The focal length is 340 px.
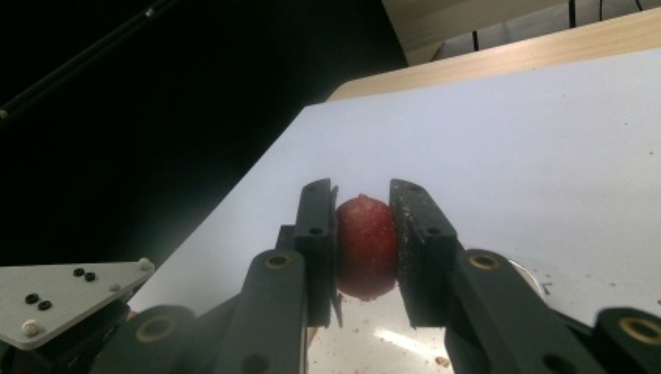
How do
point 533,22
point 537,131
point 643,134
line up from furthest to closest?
point 533,22 > point 537,131 > point 643,134

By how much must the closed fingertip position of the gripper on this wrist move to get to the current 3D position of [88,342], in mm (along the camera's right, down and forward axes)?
(-120, 65, 42)

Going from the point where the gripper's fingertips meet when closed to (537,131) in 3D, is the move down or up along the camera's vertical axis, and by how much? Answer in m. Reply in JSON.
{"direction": "up", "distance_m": 0.051}

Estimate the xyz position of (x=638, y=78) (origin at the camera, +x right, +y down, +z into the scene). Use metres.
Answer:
(0.230, -0.081, 0.252)

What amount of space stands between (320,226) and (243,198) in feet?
1.45

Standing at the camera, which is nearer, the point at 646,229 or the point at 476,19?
the point at 646,229

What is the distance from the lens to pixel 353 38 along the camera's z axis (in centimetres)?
123.6

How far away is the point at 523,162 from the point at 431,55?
182.7 centimetres

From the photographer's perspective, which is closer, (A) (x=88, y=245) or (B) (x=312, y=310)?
(B) (x=312, y=310)

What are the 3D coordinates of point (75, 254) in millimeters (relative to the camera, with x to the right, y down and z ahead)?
(-706, 190, 933)

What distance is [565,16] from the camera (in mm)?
1374

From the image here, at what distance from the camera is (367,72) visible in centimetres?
128.6

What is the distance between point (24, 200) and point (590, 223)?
116.0 cm

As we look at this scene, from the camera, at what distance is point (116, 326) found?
0.17 m

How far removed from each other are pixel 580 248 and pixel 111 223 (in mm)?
1098

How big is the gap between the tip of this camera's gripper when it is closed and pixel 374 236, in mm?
22

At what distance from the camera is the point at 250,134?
114.5 centimetres

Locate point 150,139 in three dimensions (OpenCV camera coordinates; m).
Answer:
(-0.535, -0.140, 1.005)

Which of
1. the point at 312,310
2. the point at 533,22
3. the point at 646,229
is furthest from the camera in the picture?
the point at 533,22

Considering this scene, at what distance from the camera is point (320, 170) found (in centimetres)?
43.2

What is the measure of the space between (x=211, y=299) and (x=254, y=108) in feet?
2.87

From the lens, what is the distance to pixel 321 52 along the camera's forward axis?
1196 mm

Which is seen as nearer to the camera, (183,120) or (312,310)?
(312,310)

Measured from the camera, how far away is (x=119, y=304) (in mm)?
169

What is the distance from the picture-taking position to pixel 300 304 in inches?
2.36

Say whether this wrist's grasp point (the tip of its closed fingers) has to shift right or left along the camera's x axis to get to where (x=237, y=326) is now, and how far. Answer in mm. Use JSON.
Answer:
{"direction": "left", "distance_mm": 24}

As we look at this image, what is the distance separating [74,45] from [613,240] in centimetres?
120.5
